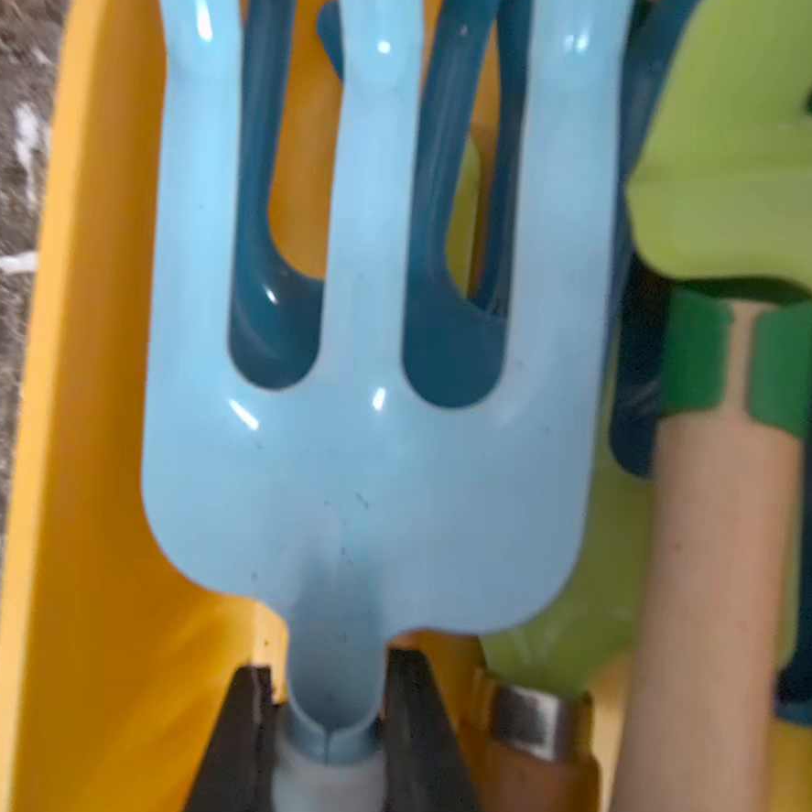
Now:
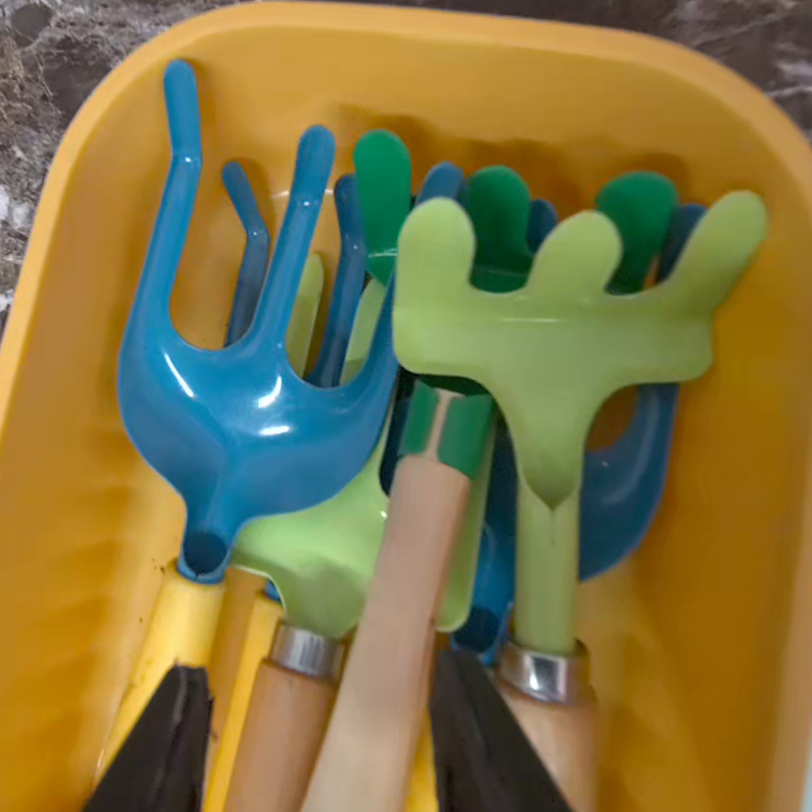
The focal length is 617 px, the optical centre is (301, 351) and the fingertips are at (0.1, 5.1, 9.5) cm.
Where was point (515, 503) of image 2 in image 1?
out of view
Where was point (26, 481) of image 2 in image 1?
[98, 499]
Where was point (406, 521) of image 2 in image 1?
[704, 528]
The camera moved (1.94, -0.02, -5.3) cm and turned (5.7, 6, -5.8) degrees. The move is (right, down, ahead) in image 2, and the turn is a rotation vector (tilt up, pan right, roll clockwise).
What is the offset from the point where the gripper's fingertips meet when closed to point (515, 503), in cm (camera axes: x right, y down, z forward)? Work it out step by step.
Same point in image 1: out of view, so can't triangulate
Depth by eye ≈ 15.0 cm
Right of the camera ≈ 5.2 cm
Down from the camera ≈ 3.5 cm
Offset = (right, down, depth) − fingertips = (5.2, 3.5, 15.0) − (0.1, 5.1, 9.5) = (5.1, -1.6, 5.5) cm
If I closed now, would that point be between the fingertips? no
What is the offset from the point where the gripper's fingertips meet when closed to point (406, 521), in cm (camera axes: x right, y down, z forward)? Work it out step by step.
Same point in image 1: (704, 528)
Lens distortion: small
Corrected for the turn = (704, 528) rotated by (-5.7, -6, 5.8) degrees = (608, 620)
Shift in x = 608 − 406 = 202 px
Pixels from centre = 608 − 301 = 307 px
Depth = (focal length × move right − pixels from centre × move ahead) / shift = (617 × 1.94 − 307 × (-5.3)) / 202 = (1196.98 − (-1627.1)) / 202 = 2824.08 / 202 = 14.0 cm
Right of the camera ≈ 2.4 cm
Down from the camera ≈ 3.6 cm
Offset = (right, down, depth) − fingertips = (2.4, 3.6, 14.0) − (0.1, 5.1, 9.5) = (2.3, -1.5, 4.5) cm
If I closed now, would that point be between the fingertips? no
